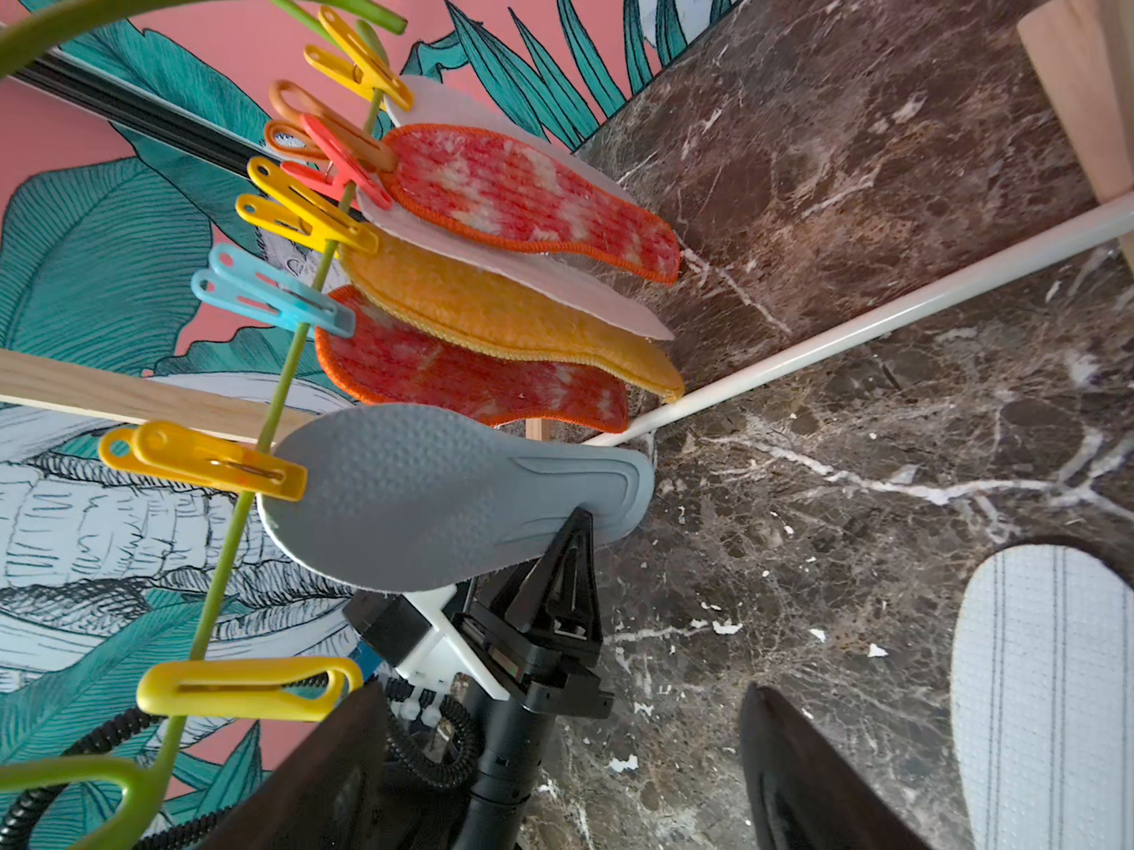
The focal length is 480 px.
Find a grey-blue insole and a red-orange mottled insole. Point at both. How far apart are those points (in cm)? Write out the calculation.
Grey-blue insole: pixel (438, 500), depth ≈ 22.5 cm
Red-orange mottled insole: pixel (390, 364), depth ≈ 23.0 cm
Gap across the image ≈ 6.5 cm
Depth gap = 23.0 - 22.5 = 0.5 cm
Distance = √(gap across the image² + depth gap²) = √(6.5² + 0.5²) = 6.5 cm
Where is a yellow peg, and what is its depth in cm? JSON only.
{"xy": [220, 680], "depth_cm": 15.3}
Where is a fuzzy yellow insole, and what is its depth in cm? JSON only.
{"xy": [452, 299], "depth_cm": 24.0}
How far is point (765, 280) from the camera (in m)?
0.328
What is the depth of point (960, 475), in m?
0.224
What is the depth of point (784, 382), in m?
0.304
